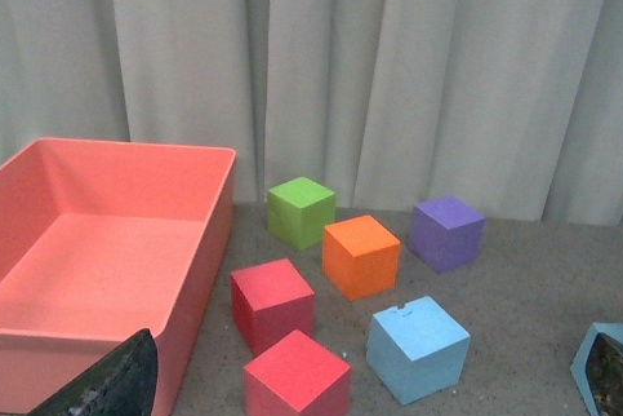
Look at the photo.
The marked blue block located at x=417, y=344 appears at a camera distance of 420 millimetres.
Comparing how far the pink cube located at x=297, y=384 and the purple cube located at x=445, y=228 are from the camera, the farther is the purple cube.
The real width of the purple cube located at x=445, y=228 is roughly 83 millimetres.
